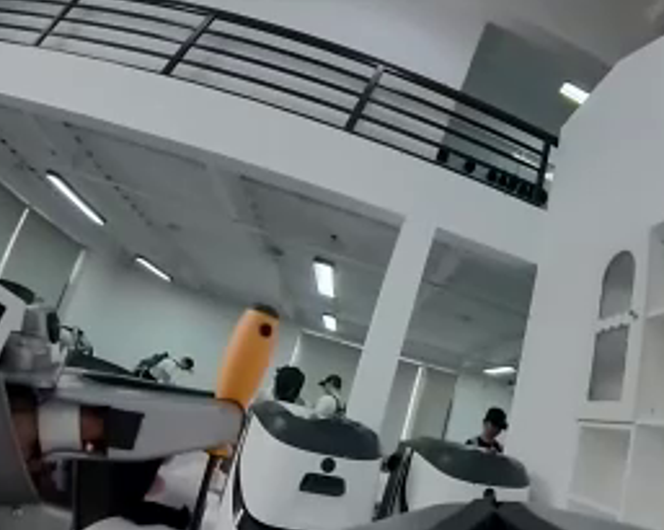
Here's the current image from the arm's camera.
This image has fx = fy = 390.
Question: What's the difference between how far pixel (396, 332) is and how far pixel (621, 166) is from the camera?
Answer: 2.0 ft

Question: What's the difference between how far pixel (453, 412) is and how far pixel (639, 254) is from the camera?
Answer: 14.8 ft

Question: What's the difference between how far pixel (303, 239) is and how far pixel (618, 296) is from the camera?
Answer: 9.4 ft

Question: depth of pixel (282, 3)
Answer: 10.8 ft

